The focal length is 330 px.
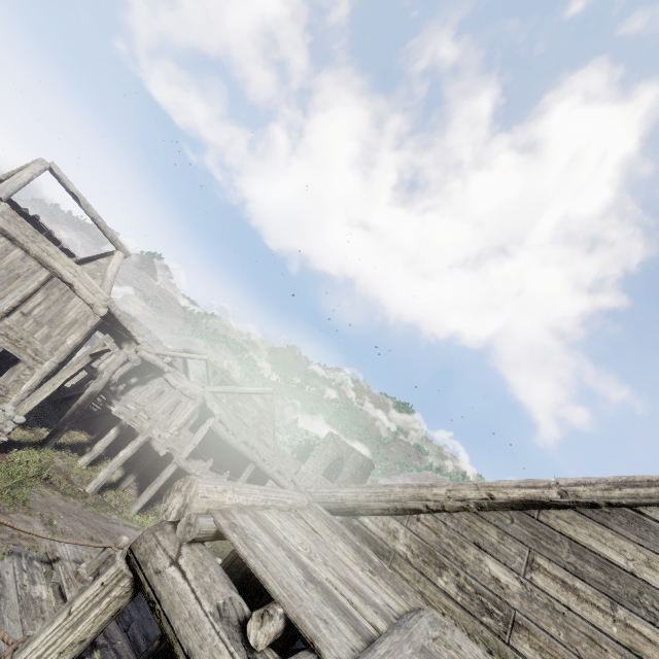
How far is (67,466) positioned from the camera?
13.6 meters

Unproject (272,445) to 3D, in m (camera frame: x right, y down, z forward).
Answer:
(-4.15, 8.42, 23.95)

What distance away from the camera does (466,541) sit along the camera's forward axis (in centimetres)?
446

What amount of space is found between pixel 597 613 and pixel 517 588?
0.77 metres

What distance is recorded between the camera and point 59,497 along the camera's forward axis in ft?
36.0

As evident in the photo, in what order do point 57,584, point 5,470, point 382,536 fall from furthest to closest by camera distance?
point 5,470
point 57,584
point 382,536

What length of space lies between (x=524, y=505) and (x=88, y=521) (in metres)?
13.1

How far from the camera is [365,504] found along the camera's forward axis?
5.09m

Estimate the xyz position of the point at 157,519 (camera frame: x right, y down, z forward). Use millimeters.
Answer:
(-8514, 9378, 16266)

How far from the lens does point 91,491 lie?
43.1 ft

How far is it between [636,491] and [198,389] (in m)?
19.0

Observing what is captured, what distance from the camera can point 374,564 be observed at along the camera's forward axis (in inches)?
171

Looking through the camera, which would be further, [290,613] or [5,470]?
[5,470]

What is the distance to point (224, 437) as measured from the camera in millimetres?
17750

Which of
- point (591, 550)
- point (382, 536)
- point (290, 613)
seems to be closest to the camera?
point (290, 613)

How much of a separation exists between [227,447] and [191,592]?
63.0 feet

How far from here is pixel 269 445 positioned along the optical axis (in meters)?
23.7

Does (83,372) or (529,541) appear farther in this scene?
(83,372)

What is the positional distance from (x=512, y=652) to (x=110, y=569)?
437 centimetres

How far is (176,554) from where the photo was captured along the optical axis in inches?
121

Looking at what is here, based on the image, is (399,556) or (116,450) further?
(116,450)

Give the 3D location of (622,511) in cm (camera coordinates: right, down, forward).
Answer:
(365, 226, 410)

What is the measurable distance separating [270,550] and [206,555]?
0.62m
